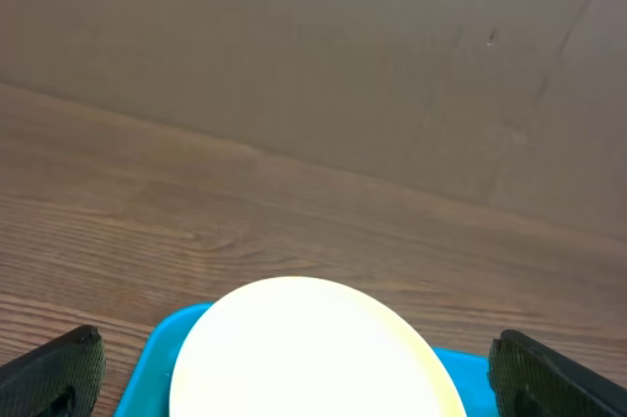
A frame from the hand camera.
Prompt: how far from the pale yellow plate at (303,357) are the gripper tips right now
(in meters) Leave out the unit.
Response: 0.208

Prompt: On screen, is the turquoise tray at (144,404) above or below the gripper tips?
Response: Below.

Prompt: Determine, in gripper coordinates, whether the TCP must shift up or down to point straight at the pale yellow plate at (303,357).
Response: down

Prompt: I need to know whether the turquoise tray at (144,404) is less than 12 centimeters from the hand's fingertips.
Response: No.

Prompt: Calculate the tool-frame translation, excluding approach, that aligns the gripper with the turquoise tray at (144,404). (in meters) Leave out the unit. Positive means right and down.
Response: [-0.091, 0.137]

